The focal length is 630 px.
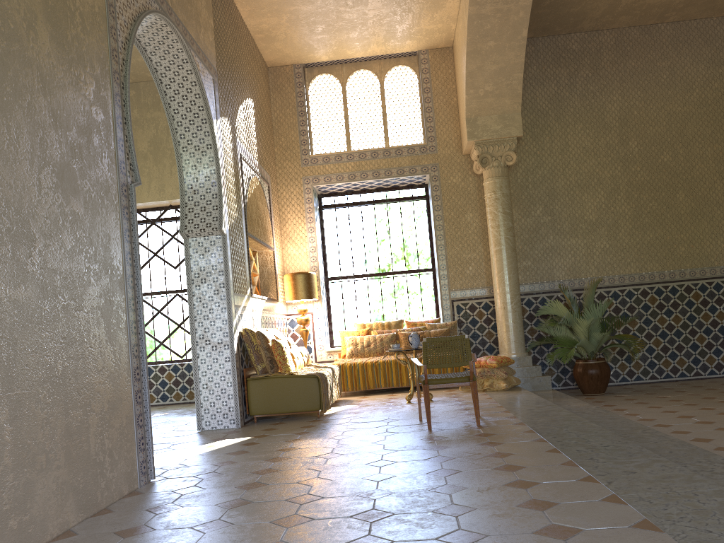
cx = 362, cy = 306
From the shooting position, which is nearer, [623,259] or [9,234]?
[9,234]

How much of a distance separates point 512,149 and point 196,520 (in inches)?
444

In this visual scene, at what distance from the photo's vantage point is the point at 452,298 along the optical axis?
14.8m

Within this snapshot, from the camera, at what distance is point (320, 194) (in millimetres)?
16007

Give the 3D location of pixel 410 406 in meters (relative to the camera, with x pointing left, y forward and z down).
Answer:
(-0.84, 10.83, 1.74)

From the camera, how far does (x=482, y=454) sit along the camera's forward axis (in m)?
6.40

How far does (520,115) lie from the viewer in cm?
1370

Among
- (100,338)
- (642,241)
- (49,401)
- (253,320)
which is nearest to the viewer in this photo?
(49,401)

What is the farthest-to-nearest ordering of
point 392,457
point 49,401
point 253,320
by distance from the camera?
point 253,320, point 392,457, point 49,401

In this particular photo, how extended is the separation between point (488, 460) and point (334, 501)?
1.78 metres

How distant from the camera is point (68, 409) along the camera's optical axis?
5049mm

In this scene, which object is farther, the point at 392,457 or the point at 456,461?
the point at 392,457

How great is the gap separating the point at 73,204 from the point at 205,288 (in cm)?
469

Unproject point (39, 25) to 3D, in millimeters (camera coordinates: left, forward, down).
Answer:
(2632, 5104, -2294)

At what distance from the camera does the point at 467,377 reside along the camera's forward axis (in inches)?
334

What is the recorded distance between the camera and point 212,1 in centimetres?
1058

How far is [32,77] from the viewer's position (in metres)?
4.93

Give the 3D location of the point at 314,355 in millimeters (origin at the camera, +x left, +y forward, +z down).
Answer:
(1121, 14921, 1163)

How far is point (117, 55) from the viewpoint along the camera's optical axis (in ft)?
21.5

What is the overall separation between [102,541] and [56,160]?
3.05m

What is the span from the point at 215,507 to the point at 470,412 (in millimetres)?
5184

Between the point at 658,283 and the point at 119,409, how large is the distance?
41.3 ft

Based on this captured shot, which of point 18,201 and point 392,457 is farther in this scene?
point 392,457
